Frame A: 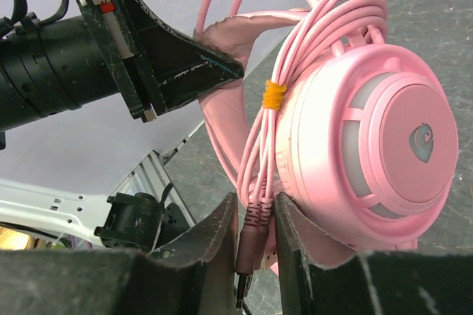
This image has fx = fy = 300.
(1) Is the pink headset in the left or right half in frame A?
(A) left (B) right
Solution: (B) right
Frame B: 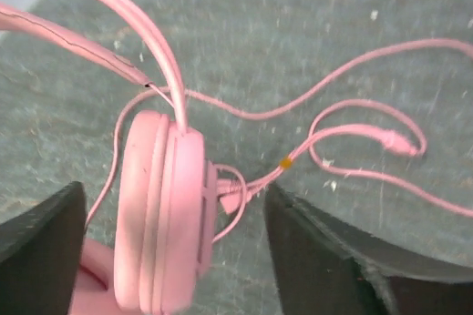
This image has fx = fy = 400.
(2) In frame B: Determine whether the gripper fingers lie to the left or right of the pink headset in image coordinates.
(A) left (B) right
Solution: (B) right
